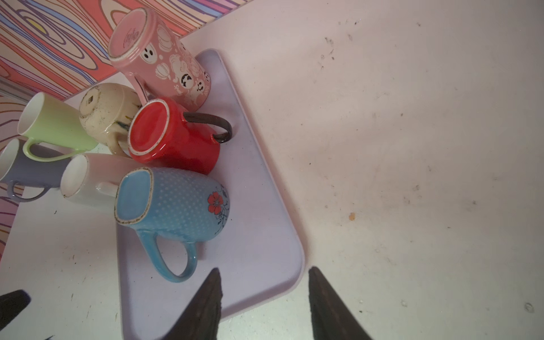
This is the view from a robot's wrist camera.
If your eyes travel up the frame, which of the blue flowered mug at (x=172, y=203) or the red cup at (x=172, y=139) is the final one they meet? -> The red cup.
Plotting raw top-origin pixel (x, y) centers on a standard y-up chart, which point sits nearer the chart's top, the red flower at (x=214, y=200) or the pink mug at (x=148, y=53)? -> The red flower.
